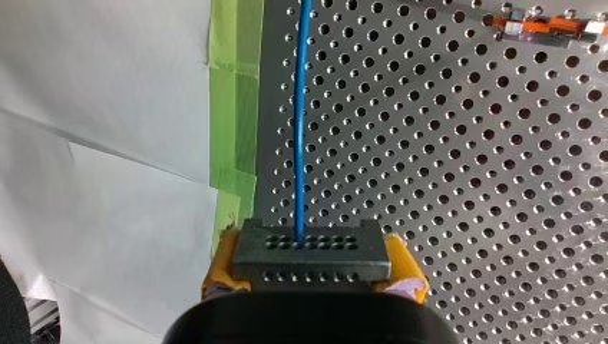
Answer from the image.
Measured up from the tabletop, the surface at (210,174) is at 0.0 in.
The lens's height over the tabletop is 13.9 in.
